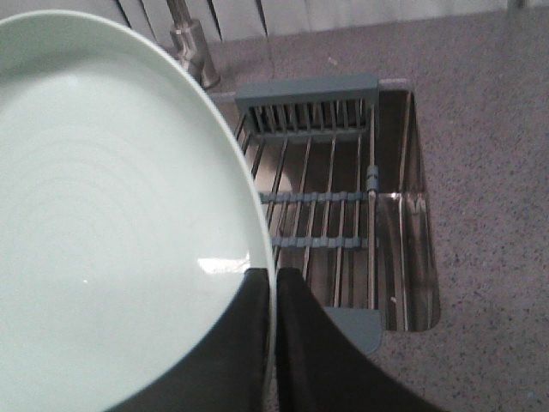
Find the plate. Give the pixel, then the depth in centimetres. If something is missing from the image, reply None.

column 111, row 215, 15.9cm

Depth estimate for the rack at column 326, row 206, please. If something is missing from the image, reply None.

44.3cm

